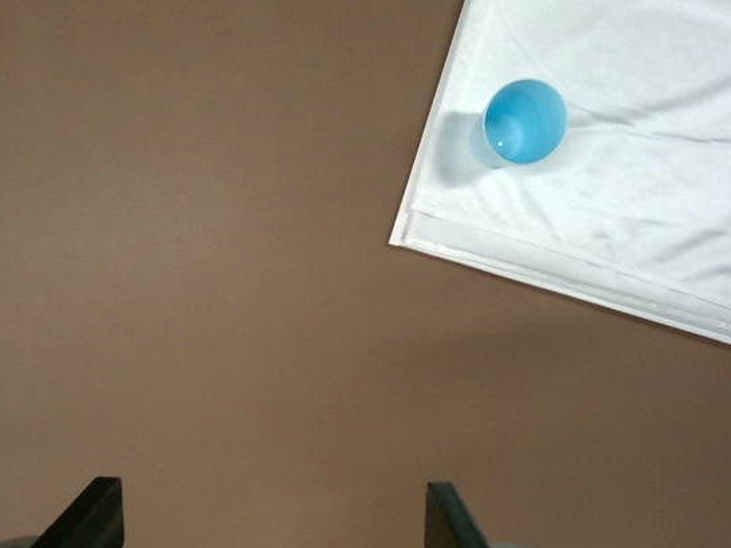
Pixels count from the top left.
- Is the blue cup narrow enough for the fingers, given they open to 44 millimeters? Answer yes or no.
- No
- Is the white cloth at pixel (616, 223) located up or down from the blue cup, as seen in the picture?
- Down
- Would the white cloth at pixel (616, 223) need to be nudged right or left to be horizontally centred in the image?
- Left
